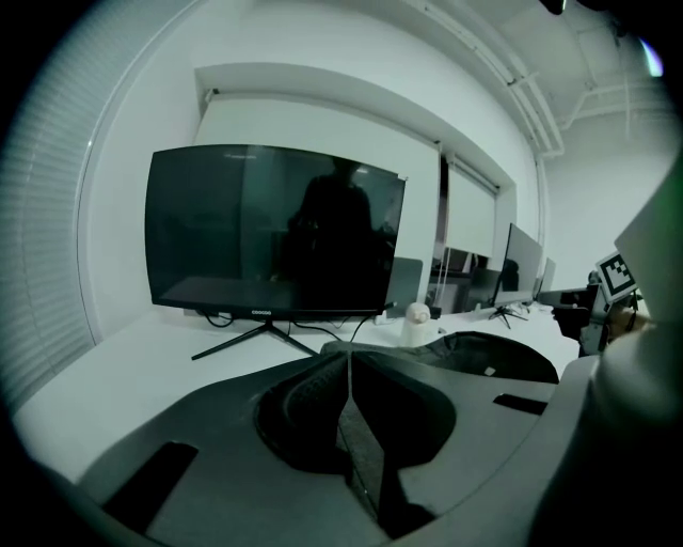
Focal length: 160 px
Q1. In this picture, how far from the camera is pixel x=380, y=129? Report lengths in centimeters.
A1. Approximately 64.3 cm.

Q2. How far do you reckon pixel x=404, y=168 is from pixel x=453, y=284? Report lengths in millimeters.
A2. Just about 955 mm.

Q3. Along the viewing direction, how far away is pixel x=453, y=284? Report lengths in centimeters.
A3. Approximately 115.6 cm.

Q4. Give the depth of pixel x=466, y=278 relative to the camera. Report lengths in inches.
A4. Close to 44.5 in.

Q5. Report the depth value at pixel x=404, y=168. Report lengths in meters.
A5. 0.711 m or so.

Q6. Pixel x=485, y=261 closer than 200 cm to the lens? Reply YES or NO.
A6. YES

